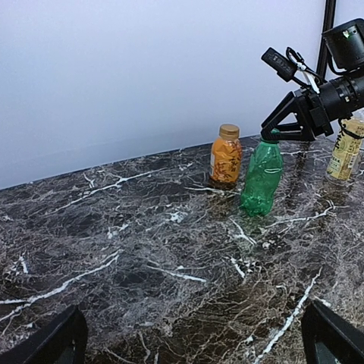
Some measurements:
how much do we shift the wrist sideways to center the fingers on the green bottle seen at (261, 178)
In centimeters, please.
Right 11.5 cm.
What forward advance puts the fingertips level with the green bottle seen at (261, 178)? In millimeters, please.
322 mm.
